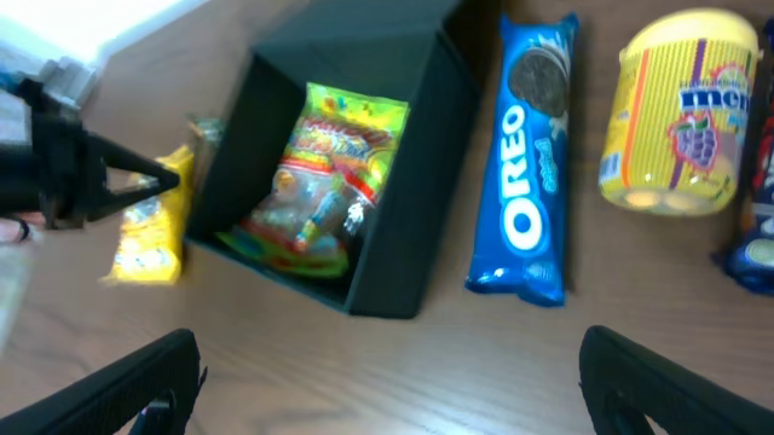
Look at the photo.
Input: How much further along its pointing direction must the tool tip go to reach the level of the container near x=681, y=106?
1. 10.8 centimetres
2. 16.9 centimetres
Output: 1
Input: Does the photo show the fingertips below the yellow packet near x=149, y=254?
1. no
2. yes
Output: 2
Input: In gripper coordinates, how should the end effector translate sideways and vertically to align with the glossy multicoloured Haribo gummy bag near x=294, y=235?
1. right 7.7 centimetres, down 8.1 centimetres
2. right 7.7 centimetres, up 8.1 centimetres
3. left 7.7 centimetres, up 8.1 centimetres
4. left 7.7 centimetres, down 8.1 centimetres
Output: 4
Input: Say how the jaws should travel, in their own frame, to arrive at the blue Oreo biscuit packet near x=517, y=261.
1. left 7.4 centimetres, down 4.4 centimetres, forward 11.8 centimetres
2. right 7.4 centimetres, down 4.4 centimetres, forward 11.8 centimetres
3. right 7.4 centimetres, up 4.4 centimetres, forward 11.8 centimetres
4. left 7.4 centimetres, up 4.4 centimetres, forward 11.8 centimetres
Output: 2
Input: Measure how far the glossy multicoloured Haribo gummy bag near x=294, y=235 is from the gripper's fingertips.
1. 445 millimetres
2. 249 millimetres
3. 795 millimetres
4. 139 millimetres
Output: 2
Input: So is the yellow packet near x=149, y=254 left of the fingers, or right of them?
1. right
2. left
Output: 2
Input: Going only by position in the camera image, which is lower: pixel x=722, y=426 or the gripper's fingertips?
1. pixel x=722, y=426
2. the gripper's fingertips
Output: 1
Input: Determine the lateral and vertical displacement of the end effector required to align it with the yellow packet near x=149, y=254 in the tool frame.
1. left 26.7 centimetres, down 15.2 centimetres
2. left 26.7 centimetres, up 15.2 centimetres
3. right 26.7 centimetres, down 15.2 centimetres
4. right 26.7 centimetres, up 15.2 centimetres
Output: 1
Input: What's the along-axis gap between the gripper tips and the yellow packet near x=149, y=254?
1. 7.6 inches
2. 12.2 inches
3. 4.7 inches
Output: 2
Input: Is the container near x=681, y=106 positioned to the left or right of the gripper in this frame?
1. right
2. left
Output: 1
